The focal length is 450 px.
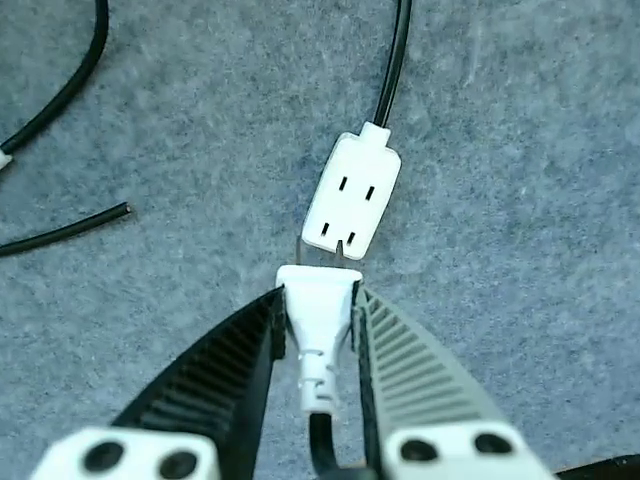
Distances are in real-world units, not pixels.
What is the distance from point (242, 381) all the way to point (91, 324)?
17.9 cm

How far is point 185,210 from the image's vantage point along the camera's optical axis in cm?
21.5

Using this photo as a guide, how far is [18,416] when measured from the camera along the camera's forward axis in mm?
269

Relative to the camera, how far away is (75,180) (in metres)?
0.21

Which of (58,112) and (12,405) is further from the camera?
(12,405)

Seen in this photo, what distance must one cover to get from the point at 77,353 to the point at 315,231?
0.512 ft

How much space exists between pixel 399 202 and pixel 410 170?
1.6cm

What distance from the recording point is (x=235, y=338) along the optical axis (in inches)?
4.28

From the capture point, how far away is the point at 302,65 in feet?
0.62

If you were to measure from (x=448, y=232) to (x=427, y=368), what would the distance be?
13.0cm

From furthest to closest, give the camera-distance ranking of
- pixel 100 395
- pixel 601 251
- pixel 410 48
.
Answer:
pixel 100 395 > pixel 601 251 > pixel 410 48

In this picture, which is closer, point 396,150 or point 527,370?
point 396,150

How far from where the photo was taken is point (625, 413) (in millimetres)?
257

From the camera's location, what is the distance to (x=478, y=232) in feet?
0.71

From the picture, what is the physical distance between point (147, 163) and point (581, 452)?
0.29 meters

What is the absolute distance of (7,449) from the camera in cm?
28.1

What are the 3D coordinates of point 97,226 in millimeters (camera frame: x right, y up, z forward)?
(-107, 6, 219)

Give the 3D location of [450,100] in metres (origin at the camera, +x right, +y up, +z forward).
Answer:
(0.056, 0.059, 0.193)

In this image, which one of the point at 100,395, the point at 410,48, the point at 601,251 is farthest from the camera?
the point at 100,395

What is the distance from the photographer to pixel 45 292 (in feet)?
0.77

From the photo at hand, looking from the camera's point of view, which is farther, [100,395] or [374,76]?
[100,395]

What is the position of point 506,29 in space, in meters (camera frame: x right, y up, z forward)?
(0.075, 0.085, 0.182)
